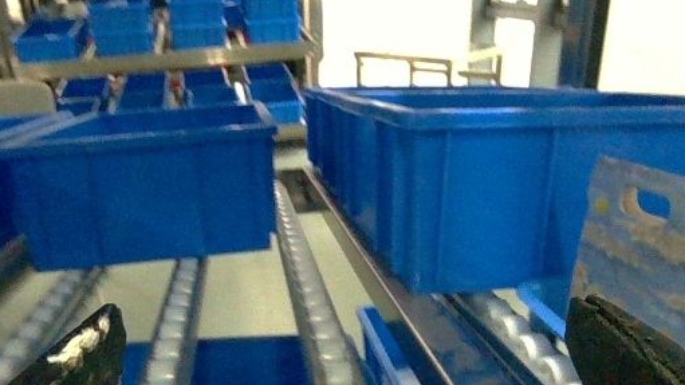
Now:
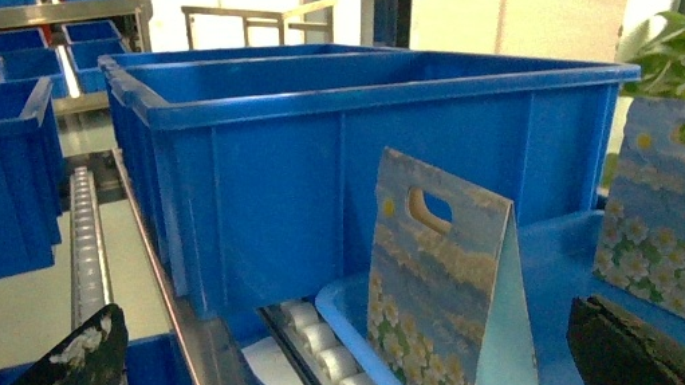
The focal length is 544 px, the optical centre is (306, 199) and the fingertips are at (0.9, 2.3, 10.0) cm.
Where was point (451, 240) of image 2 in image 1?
[667, 228]
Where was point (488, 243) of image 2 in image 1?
out of view
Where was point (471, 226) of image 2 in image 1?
out of view
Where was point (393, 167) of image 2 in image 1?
[608, 171]
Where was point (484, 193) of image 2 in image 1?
out of view
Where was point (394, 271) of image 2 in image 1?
[603, 261]
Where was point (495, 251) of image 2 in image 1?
out of view
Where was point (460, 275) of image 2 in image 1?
[676, 258]
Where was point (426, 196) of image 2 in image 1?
[642, 194]
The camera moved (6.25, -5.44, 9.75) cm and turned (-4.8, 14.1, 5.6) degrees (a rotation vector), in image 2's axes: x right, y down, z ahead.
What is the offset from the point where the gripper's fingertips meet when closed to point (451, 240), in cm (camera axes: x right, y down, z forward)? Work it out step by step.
Match in image 1: (667, 228)
Lens distortion: small
With the camera's turn undone = (667, 228) rotated by (4.8, -14.1, -5.6) degrees = (498, 156)
Shift in y = 156 − 240 = -84 px
Pixels from centre = 156 − 199 = -43 px
Depth = (focal length × move down − pixels from centre × move ahead) / shift = (544 × (-5.44) − (-43) × 9.75) / (-84) = (-2959.36 − (-419.25)) / (-84) = -2540.11 / (-84) = 30.2 cm
Right of the camera = (x − centre x) × depth / focal length = (451 − 306) × 30.2 / 544 = 8.0 cm
Down from the camera = (y − centre y) × depth / focal length = (240 − 199) × 30.2 / 544 = 2.3 cm
From the fingertips = (right, down, depth) − fingertips = (8.0, 2.3, 30.2) − (0.9, 2.3, 10.0) = (7.1, 0.0, 20.2) cm
Is that point where the fingertips would close? no
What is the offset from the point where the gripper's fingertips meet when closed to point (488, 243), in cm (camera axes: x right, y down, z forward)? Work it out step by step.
Match in image 1: out of view, so can't triangulate
Depth by eye ≈ 27.5 cm
Right of the camera = (x − centre x) × depth / focal length = (488 − 306) × 27.5 / 544 = 9.2 cm
Down from the camera = (y − centre y) × depth / focal length = (243 − 199) × 27.5 / 544 = 2.2 cm
From the fingertips = (right, down, depth) − fingertips = (9.2, 2.2, 27.5) − (0.9, 2.3, 10.0) = (8.3, -0.1, 17.5) cm
Is that point where the fingertips would close? no
